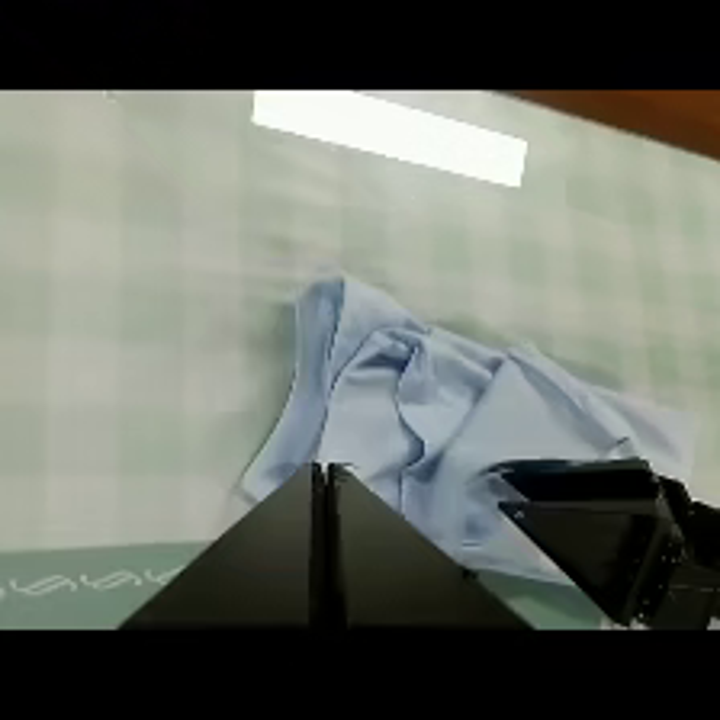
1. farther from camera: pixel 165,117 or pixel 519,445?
Pixel 519,445.
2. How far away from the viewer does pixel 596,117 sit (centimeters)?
71.7 centimetres.
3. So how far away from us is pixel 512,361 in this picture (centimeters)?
59.6 centimetres.
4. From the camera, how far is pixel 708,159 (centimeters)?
79.8 centimetres.
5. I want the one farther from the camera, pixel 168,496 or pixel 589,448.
Pixel 589,448.
